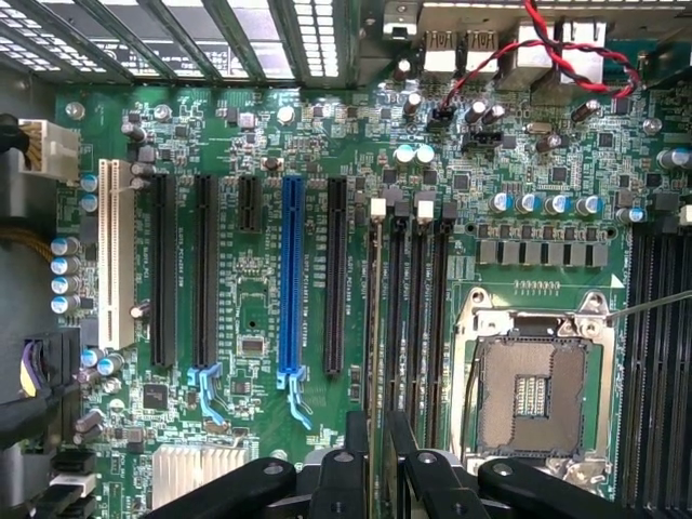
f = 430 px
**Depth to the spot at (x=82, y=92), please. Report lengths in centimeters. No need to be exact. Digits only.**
20

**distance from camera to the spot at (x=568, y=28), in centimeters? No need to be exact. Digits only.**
17

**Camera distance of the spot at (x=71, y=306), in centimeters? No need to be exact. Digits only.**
20

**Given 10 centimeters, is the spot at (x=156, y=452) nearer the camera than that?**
No

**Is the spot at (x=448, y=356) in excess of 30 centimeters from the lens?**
No

